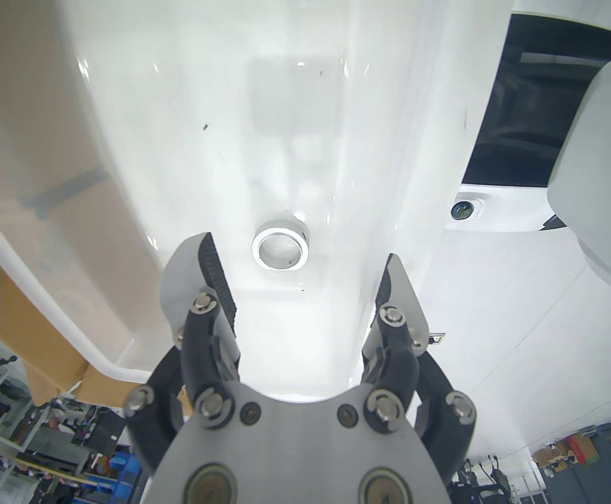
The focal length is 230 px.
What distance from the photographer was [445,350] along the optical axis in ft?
4.567

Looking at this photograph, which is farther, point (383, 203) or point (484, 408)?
point (484, 408)

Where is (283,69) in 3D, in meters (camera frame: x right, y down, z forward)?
(-0.008, -0.113, 0.135)

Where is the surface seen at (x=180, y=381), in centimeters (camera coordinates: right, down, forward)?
(-4.0, 4.3, 7.5)

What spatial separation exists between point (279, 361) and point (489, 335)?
1575mm

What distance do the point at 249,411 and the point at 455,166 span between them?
0.196 meters

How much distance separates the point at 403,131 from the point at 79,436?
13.741 feet

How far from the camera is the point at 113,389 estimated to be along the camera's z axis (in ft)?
1.093

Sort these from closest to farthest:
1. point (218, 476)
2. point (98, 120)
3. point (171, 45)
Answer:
point (218, 476) → point (171, 45) → point (98, 120)

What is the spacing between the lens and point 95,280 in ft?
0.539

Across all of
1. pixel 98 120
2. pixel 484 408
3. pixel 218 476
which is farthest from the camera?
pixel 484 408

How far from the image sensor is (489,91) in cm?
13.2

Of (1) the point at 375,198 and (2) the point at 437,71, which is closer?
(2) the point at 437,71

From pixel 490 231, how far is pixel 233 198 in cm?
65.8

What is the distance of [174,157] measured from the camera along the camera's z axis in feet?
0.553

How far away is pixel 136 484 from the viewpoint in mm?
3701

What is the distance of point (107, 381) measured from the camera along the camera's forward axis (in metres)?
0.340

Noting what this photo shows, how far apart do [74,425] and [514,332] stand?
5.047 metres

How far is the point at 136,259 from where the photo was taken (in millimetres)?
204

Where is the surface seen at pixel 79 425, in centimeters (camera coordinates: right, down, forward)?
(-297.3, 230.9, 278.7)

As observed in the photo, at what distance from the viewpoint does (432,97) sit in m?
0.137

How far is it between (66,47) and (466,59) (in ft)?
0.818

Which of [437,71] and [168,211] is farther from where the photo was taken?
[168,211]
